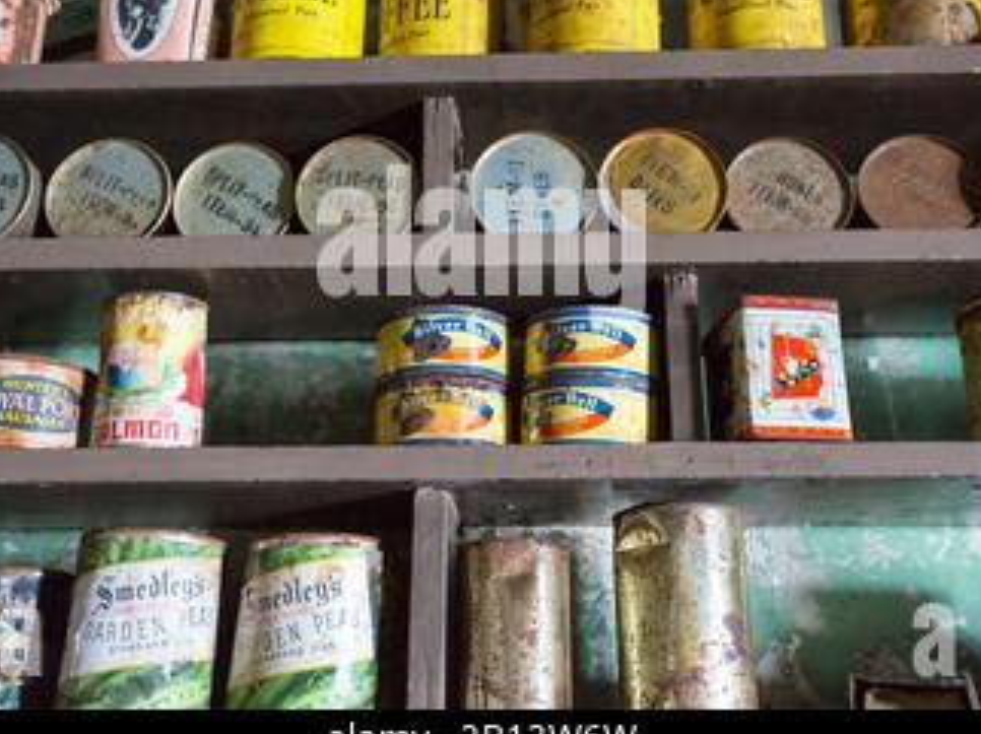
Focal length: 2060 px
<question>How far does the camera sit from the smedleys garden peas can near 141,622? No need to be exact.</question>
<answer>Depth: 46 in.</answer>
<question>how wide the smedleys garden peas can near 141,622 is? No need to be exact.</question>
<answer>Looks like 3 in.</answer>
